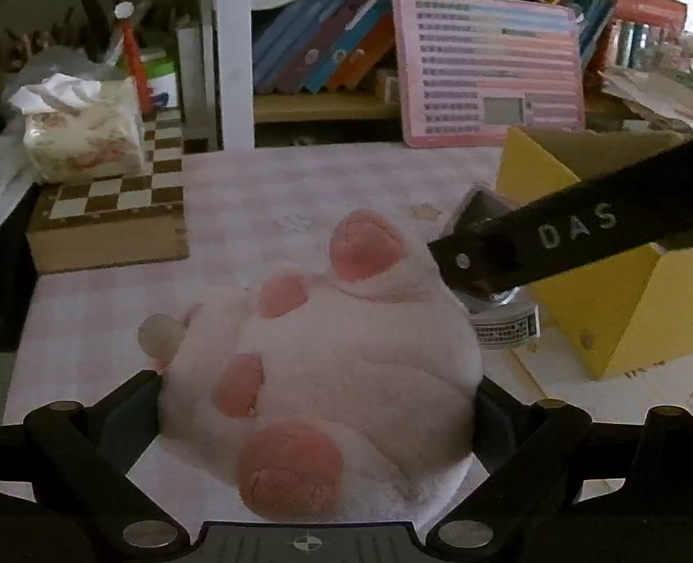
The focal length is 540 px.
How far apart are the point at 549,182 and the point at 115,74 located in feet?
1.689

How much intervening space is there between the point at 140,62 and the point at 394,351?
599 millimetres

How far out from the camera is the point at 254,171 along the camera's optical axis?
2.014 ft

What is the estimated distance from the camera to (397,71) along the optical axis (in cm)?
67.1

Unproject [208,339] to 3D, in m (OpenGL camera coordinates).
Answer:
(-0.032, -0.014, -0.124)

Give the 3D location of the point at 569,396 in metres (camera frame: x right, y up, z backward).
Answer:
(0.163, -0.086, -0.366)

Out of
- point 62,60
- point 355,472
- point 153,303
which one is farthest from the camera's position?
point 62,60

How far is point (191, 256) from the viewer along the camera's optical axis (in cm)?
47.1

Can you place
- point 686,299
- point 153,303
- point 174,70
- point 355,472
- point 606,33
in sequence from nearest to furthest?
point 355,472, point 686,299, point 153,303, point 174,70, point 606,33

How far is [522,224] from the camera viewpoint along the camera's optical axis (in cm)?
12.8

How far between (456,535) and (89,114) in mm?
497

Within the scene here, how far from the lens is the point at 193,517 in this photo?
276 millimetres

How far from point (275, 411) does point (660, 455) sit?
75 millimetres

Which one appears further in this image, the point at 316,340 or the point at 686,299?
the point at 686,299

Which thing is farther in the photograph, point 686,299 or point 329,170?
point 329,170

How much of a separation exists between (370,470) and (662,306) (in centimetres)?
32.6

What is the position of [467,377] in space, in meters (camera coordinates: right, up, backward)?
(0.027, -0.021, -0.117)

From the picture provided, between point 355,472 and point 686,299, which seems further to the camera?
point 686,299

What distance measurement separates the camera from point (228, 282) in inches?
17.57

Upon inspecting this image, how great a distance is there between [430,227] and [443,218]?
0.095 ft

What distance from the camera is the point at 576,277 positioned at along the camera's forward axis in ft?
1.295

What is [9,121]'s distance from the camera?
49.6 centimetres

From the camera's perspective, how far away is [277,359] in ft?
0.379
